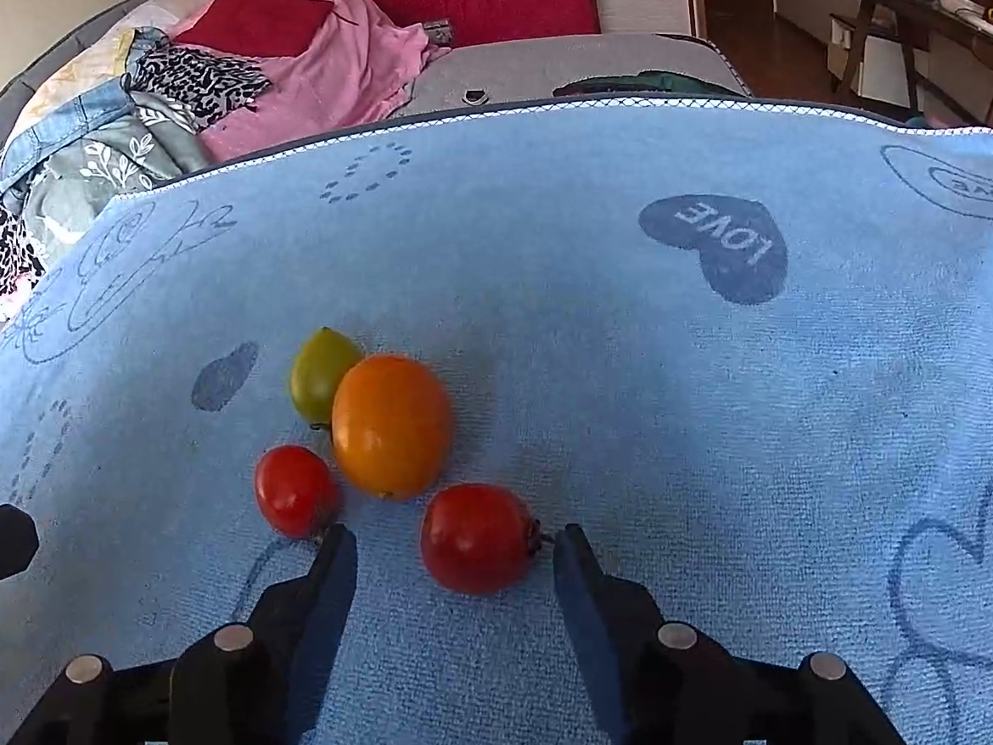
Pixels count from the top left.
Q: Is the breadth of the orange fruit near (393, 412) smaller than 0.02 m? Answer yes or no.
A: no
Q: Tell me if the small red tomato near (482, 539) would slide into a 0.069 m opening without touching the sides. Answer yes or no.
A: yes
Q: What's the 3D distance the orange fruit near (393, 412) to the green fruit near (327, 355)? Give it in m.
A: roughly 0.040 m
